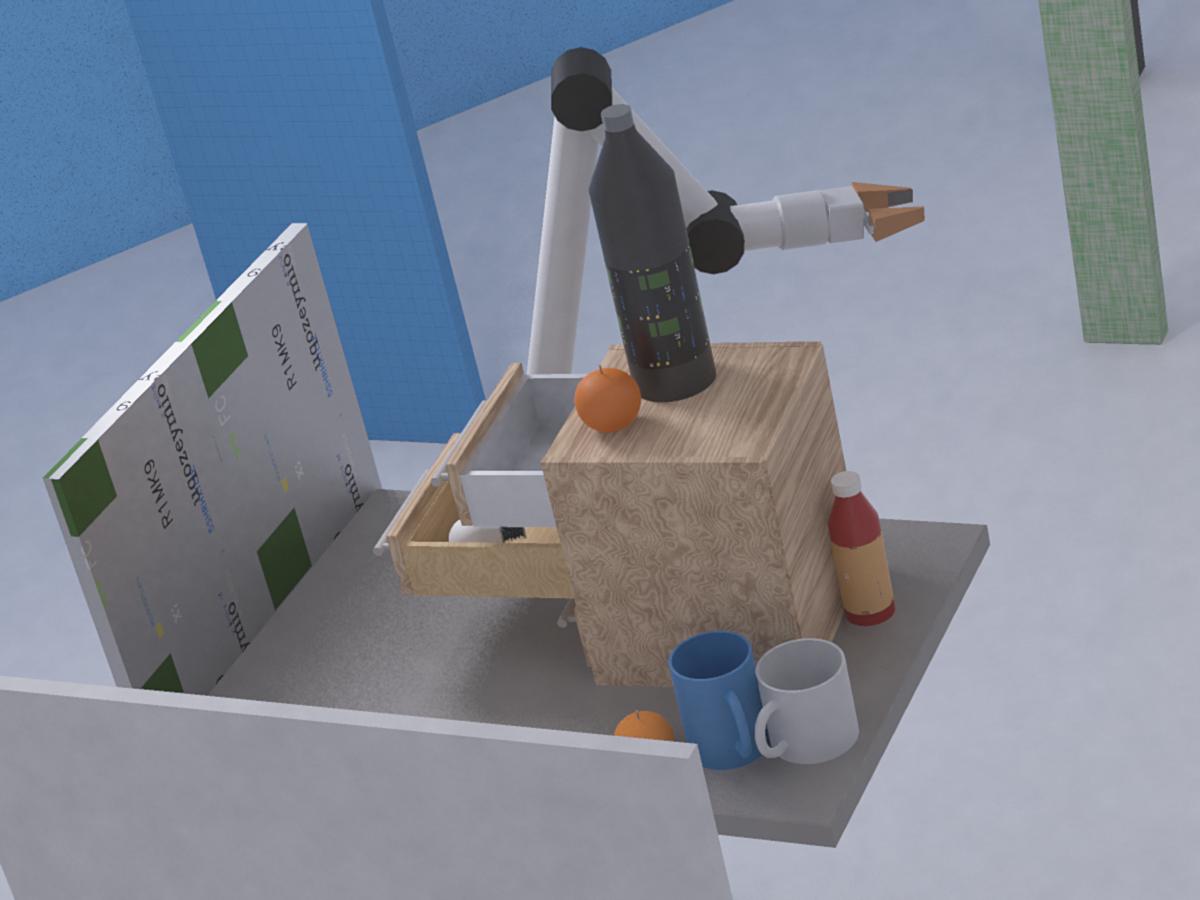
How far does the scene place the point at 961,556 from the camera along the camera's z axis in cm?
310.3

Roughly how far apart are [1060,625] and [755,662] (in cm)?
132.4

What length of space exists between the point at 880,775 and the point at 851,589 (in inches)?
39.59

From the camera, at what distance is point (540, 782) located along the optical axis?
250.6 centimetres

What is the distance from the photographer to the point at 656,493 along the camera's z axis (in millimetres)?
2871

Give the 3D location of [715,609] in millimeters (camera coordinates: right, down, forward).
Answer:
(118, 163, 2929)

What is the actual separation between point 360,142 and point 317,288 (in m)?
1.399

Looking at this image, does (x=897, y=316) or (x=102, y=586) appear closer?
(x=102, y=586)

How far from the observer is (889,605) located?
3.026 m

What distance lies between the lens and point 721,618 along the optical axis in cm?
293.3

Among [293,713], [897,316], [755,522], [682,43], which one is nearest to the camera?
[293,713]

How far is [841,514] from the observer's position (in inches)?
116.88

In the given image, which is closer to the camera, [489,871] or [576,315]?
[489,871]

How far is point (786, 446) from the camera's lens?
2.873m

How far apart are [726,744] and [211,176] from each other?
7.527 feet

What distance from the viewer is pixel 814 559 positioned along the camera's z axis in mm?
2960

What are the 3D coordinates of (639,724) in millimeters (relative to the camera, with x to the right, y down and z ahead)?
(39, 274, 2864)
